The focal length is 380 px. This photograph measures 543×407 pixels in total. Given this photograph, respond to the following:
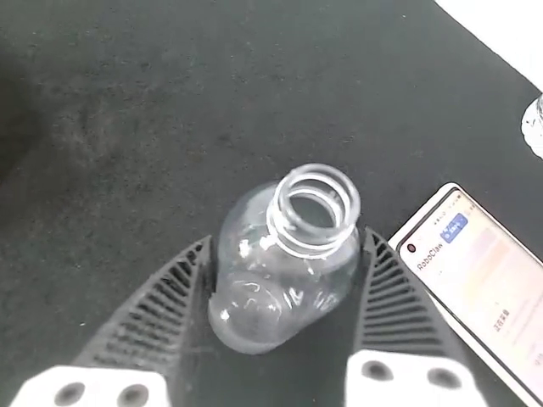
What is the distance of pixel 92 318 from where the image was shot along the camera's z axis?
16.8 centimetres

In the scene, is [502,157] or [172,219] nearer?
[172,219]

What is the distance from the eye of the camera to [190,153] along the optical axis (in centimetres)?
21.7

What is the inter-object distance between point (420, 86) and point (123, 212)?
226 mm

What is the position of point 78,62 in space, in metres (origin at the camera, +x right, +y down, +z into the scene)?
(-0.112, -0.082, 0.231)

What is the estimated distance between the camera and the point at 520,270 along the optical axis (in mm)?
228

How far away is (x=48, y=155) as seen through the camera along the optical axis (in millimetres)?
199

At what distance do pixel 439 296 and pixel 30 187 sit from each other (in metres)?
0.218

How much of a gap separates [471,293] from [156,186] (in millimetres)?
181

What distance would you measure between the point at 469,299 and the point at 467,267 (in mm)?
19

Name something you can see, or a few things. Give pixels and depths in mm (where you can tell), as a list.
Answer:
- clear bottle (280, 289)
- phone (474, 271): 221 mm

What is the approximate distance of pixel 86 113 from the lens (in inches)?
8.50

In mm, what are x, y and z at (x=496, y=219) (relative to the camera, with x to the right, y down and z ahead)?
(145, 13, 244)

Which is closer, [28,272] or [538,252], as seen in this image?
[28,272]

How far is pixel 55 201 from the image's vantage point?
188 millimetres

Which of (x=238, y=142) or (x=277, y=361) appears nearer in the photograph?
(x=277, y=361)

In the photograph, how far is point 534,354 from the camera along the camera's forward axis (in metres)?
0.204

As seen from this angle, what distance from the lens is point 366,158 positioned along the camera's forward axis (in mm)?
243
